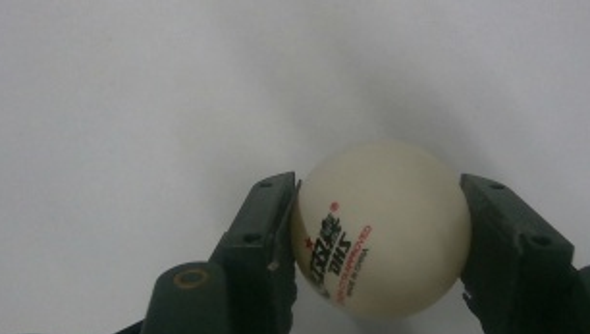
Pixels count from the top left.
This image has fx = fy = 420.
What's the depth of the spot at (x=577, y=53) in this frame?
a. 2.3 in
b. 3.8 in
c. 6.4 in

c.

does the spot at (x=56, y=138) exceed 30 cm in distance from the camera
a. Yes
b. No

b.

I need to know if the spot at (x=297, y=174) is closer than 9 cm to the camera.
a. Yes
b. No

b.

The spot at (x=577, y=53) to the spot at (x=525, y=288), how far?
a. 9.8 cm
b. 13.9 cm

b.

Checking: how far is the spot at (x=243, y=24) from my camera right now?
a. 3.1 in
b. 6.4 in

b.

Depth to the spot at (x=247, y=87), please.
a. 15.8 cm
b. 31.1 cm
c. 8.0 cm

a.

